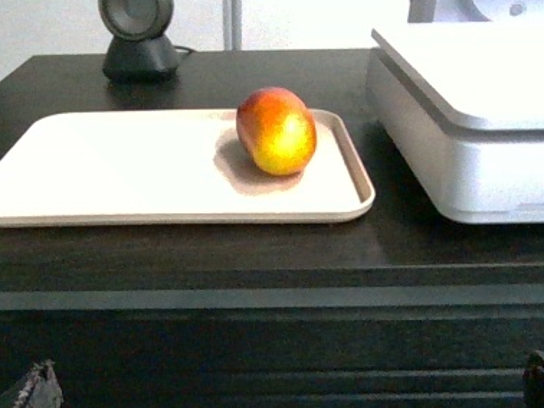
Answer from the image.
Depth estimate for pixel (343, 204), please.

43.9 centimetres.

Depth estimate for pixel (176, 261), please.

37.6 centimetres.

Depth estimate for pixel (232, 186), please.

46.9 centimetres.

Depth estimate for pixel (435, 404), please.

41.5 centimetres.

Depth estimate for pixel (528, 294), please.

38.0 centimetres.

